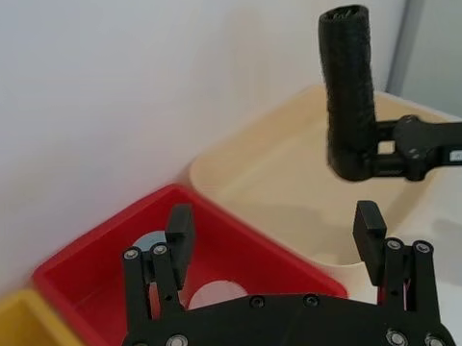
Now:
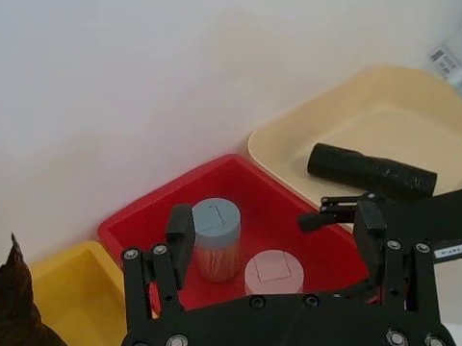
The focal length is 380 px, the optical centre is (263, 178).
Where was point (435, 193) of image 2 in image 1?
hidden
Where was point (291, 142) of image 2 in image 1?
[234, 167]
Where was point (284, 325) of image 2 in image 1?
on the gripper
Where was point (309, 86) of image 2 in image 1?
[248, 110]
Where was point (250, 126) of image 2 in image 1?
[191, 155]
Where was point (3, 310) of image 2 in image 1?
out of view
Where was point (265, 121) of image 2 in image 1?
[206, 148]
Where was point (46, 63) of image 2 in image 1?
out of view
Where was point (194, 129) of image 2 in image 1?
[131, 163]
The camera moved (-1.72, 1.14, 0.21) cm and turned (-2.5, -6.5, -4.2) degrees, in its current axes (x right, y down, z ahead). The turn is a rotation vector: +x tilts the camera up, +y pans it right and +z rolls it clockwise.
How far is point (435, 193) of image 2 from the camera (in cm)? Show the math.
Match in image 1: hidden, so can't triangulate
Estimated depth ≈ 53.5 cm
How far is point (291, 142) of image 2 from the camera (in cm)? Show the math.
Match in image 1: (234, 167)
Lens distortion: small
With the camera's turn undone = (234, 167) rotated by (2.5, 6.5, 4.2) degrees = (279, 150)
Disparity in x = 279 - 291 = -12 px
Pixels from centre = 279 - 263 = 16 px
Depth = (focal length * move right - pixels from centre * move ahead) / disparity = (380 * (-1.72) - 16 * 0.21) / (-12) = (-653.6 - 3.36) / (-12) = -656.96 / (-12) = 54.7 cm
